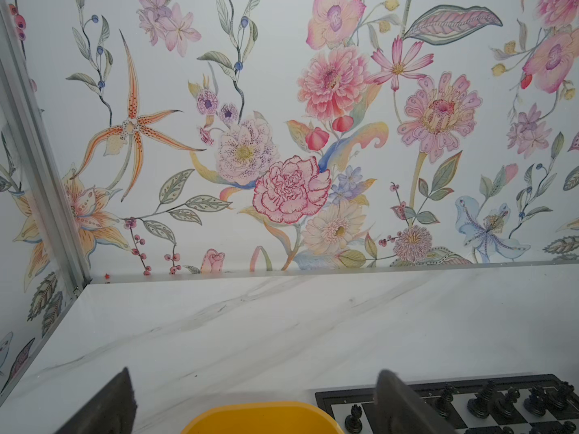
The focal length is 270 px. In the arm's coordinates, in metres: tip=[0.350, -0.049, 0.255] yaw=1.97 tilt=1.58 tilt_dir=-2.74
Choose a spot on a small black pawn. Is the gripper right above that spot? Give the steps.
Small black pawn: at (352, 424)
Where the gripper would land: below the picture
Error right in the picture ≈ 0.110 m
Error up in the picture ≈ 0.117 m
Picture right, in the arm's axes = (cos(yaw), sin(yaw)) = (cos(1.97), sin(1.97)) = (-0.389, 0.921)
Picture up, in the arm's axes = (-sin(yaw), cos(yaw)) = (-0.921, -0.389)
Move = error right × picture right + error up × picture up = 0.110 × (-0.389, 0.921) + 0.117 × (-0.921, -0.389) = (-0.151, 0.056) m
New position = tip + move = (0.350, -0.049) + (-0.151, 0.056) = (0.199, 0.007) m
Distance to move = √((-0.151)² + 0.056²) = 0.161 m
Lined up (within 0.02 m)? 0.161 ≥ 0.02, so no
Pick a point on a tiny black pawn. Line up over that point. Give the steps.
Tiny black pawn: at (534, 403)
Where the gripper would land: below the picture
Error right in the picture ≈ 0.326 m
Error up in the picture ≈ 0.134 m
Picture right, in the arm's axes = (cos(yaw), sin(yaw)) = (cos(1.97), sin(1.97)) = (-0.389, 0.921)
Picture up, in the arm's axes = (-sin(yaw), cos(yaw)) = (-0.921, -0.389)
Move = error right × picture right + error up × picture up = 0.326 × (-0.389, 0.921) + 0.134 × (-0.921, -0.389) = (-0.250, 0.248) m
New position = tip + move = (0.350, -0.049) + (-0.250, 0.248) = (0.100, 0.199) m
Distance to move = √((-0.250)² + 0.248²) = 0.352 m
Lined up before moving (within 0.02 m)? 0.352 ≥ 0.02, so no
